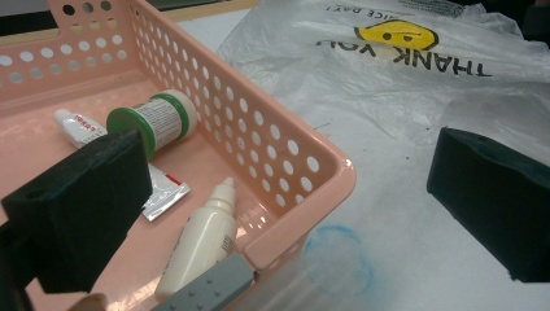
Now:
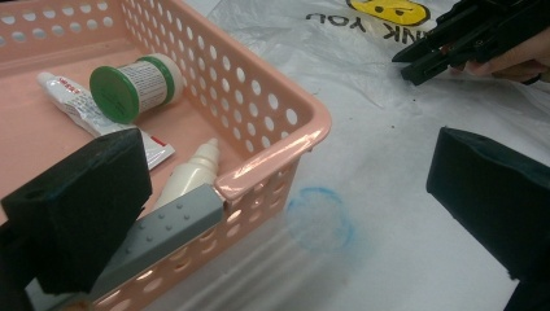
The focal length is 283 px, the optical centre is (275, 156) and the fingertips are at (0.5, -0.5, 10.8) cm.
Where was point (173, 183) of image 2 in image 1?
[191, 229]
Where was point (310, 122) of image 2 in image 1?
[335, 176]
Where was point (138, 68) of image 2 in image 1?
[153, 107]
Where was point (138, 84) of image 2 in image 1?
[154, 124]
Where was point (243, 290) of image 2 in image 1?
out of view
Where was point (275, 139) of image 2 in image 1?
[294, 183]
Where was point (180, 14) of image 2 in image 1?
[197, 55]
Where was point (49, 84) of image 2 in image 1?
[66, 122]
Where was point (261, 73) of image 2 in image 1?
[280, 119]
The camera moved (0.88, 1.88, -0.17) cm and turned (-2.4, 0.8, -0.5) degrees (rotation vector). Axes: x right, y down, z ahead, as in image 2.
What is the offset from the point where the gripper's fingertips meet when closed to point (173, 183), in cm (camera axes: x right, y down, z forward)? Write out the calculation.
Same point in image 1: (191, 229)
Lens distortion: small
Corrected for the turn = (191, 229) rotated by (2.4, -0.8, 0.5) degrees = (187, 216)
Disparity in y = 216 - 183 = 33 px
Pixels from centre = 216 - 156 = 60 px
Depth = (focal length * move down - pixels from centre * move ahead) / disparity = (283 * 1.88 - 60 * (-0.17)) / 33 = (532.04 - (-10.2)) / 33 = 542.24 / 33 = 16.4 cm
Right of the camera = (x - centre x) * depth / focal length = (173 - 275) * 16.4 / 283 = -5.9 cm
Down from the camera = (y - centre y) * depth / focal length = (183 - 156) * 16.4 / 283 = 1.6 cm
From the fingertips = (right, down, depth) - fingertips = (-5.9, 1.6, 16.4) - (0.5, -0.5, 10.8) = (-6.4, 2.1, 5.6) cm
Between the fingers? no
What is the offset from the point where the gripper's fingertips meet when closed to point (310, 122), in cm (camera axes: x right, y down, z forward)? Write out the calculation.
Same point in image 1: (335, 176)
Lens distortion: small
Corrected for the turn = (335, 176) rotated by (2.4, -0.8, 0.5) degrees = (331, 165)
Disparity in y = 165 - 122 = 43 px
Pixels from centre = 165 - 156 = 9 px
Depth = (focal length * move down - pixels from centre * move ahead) / disparity = (283 * 1.88 - 9 * (-0.17)) / 43 = (532.04 - (-1.53)) / 43 = 533.57 / 43 = 12.4 cm
Right of the camera = (x - centre x) * depth / focal length = (310 - 275) * 12.4 / 283 = 1.5 cm
Down from the camera = (y - centre y) * depth / focal length = (122 - 156) * 12.4 / 283 = -1.5 cm
From the fingertips = (right, down, depth) - fingertips = (1.5, -1.5, 12.4) - (0.5, -0.5, 10.8) = (1.0, -1.0, 1.6) cm
Between the fingers? no
